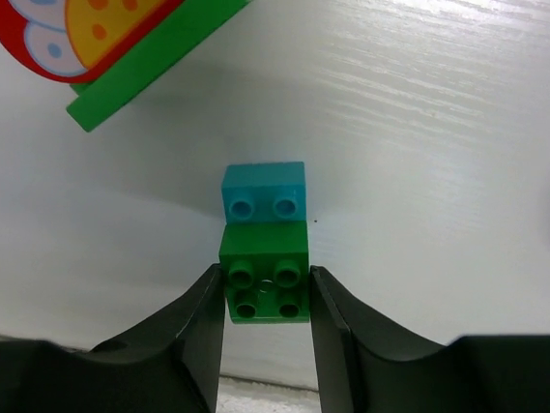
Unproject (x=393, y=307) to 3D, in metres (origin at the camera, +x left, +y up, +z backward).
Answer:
(-0.061, -0.051, -0.192)

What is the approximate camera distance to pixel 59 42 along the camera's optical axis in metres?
0.105

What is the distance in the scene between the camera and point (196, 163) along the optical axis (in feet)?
0.513

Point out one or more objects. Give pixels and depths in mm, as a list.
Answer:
- teal-blue brick (264, 191): 140 mm

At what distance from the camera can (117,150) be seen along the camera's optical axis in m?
0.154

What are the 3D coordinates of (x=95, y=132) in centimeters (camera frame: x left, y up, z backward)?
(7.1, 2.9, -15.1)

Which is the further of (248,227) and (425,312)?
(425,312)

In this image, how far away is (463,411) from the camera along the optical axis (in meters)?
0.037

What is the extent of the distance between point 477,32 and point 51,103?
155mm

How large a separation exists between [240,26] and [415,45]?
2.36 inches

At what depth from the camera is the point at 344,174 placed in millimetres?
156

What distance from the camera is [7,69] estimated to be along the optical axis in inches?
5.50

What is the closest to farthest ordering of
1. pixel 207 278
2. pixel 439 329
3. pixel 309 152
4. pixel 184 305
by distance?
1. pixel 184 305
2. pixel 207 278
3. pixel 309 152
4. pixel 439 329

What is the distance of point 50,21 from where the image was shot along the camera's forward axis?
0.103 meters

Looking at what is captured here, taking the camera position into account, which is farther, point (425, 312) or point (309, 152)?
point (425, 312)

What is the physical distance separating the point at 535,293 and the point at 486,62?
120 mm

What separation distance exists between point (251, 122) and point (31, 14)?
0.074 meters

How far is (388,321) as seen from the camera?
0.089m
